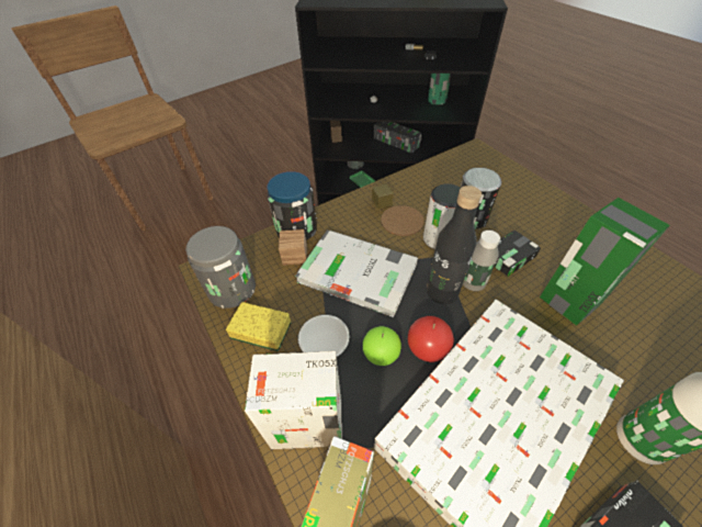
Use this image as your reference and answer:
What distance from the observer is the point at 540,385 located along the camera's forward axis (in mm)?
519

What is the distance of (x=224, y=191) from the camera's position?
2.138 meters

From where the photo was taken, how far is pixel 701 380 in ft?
1.339

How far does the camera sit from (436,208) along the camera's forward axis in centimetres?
68.3

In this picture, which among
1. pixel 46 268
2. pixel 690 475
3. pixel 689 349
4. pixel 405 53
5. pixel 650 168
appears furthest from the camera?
pixel 650 168

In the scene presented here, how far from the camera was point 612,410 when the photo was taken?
545 millimetres

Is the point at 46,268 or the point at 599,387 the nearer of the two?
the point at 599,387

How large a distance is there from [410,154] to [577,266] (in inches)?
46.78

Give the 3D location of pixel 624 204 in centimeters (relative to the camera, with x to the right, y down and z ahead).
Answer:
(39.8, -8.5, 53.9)

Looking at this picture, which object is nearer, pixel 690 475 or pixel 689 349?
pixel 690 475

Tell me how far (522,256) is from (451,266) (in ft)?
0.668

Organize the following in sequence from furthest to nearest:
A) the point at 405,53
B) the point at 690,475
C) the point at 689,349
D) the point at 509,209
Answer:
the point at 405,53
the point at 509,209
the point at 689,349
the point at 690,475

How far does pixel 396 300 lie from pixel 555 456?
0.315 meters

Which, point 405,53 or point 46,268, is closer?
point 405,53

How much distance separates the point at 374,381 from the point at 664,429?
36.6 centimetres

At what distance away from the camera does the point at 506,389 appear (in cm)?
51.7

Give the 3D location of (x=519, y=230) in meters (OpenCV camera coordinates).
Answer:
(0.359, -0.071, 0.790)

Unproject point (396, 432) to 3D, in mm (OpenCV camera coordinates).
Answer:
(59, 220, 484)

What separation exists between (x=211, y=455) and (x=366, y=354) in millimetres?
963

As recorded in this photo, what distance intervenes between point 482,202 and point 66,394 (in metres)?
0.875

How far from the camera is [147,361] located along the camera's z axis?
1.459m

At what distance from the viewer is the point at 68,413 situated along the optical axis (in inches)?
26.45

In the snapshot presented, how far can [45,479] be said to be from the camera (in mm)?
530
